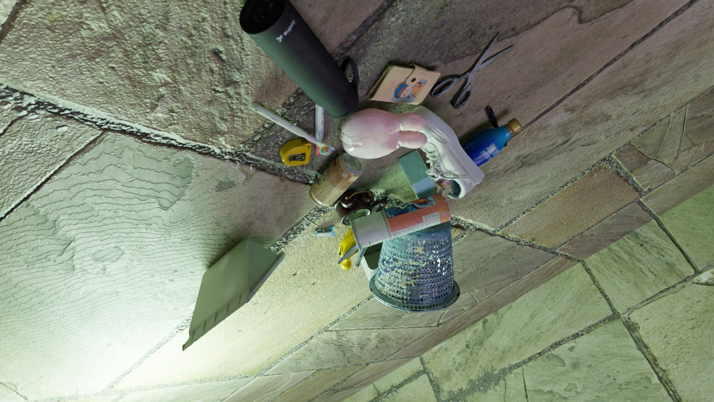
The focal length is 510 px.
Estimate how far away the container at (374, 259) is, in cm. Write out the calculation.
Edges: (383, 242), (369, 281)
Actual size parallel to the image plane: about 11.6 cm
Size in the image = sqrt((383 - 369)^2 + (281 - 242)^2) = 41 px
Depth = focal length * actual size / size in the image = 510 * 11.6 / 41 = 144.3 cm
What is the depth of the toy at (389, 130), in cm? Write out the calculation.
Edges: (340, 134), (424, 128)
Actual size parallel to the image plane: about 15.5 cm
Size in the image = sqrt((424 - 340)^2 + (134 - 128)^2) = 84 px
Depth = focal length * actual size / size in the image = 510 * 15.5 / 84 = 94.1 cm
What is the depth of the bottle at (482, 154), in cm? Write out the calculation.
Edges: (436, 181), (520, 125)
Actual size parallel to the image plane: about 22.8 cm
Size in the image = sqrt((520 - 436)^2 + (181 - 125)^2) = 101 px
Depth = focal length * actual size / size in the image = 510 * 22.8 / 101 = 115.1 cm
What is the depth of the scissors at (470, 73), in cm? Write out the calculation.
Edges: (508, 46), (455, 109)
Actual size parallel to the image plane: about 15.3 cm
Size in the image = sqrt((508 - 455)^2 + (109 - 46)^2) = 82 px
Depth = focal length * actual size / size in the image = 510 * 15.3 / 82 = 95.2 cm
